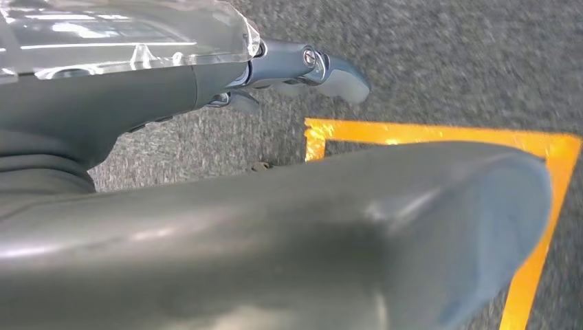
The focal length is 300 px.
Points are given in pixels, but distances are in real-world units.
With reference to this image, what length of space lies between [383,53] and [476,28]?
0.209 feet

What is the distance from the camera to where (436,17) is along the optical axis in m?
0.208

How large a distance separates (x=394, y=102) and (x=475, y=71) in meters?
0.059

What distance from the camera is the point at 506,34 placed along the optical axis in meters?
0.203

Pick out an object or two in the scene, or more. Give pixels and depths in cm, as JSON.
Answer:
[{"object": "grey carpet", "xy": [447, 62], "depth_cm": 21.5}]

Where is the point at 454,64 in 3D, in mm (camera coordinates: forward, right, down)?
(215, 118, -72)

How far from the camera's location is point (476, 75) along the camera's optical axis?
21.4cm

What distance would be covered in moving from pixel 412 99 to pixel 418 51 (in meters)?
0.035

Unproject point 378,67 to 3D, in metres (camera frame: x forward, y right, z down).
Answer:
(0.226, 0.066, -0.072)

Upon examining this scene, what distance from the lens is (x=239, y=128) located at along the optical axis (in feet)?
0.872

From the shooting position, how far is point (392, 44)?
0.718ft

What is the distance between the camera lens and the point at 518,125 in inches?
8.57

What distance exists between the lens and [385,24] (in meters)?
0.216

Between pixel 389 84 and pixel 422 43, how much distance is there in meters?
0.036

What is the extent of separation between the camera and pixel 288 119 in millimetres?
253
